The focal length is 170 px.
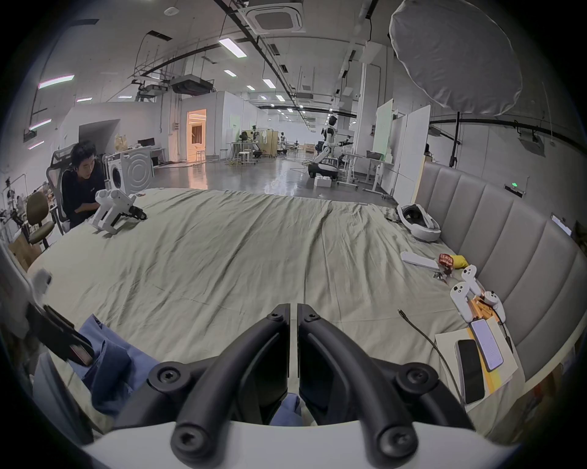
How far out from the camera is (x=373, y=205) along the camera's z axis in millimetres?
968

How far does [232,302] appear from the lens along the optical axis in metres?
0.325

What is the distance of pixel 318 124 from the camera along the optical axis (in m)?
5.765

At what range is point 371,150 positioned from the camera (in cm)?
466.6

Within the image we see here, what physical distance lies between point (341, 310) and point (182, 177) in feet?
15.808

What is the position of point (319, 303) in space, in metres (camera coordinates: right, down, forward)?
(0.055, 0.144, 0.348)

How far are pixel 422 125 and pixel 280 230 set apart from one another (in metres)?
2.769

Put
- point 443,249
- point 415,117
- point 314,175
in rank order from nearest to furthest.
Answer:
1. point 443,249
2. point 415,117
3. point 314,175

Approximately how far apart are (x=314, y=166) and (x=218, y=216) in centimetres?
355.2

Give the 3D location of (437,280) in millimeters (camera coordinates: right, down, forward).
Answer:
(449, 142, 411)

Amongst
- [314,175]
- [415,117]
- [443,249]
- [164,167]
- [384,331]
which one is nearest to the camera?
[384,331]

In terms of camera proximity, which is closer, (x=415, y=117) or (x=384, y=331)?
(x=384, y=331)

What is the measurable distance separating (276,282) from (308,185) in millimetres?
3202

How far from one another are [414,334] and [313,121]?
717.0cm

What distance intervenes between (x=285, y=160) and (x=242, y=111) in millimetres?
3130

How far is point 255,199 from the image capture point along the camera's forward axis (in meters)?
0.871

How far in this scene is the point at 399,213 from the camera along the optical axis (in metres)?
0.764

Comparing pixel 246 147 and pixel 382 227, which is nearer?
pixel 382 227

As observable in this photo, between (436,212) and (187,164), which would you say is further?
(187,164)

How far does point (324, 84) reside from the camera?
5.224 meters

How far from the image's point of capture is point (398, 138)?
8.945 feet

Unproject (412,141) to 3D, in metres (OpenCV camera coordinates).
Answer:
(1.954, -1.534, 2.140)

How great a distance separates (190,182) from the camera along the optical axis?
3.346 metres
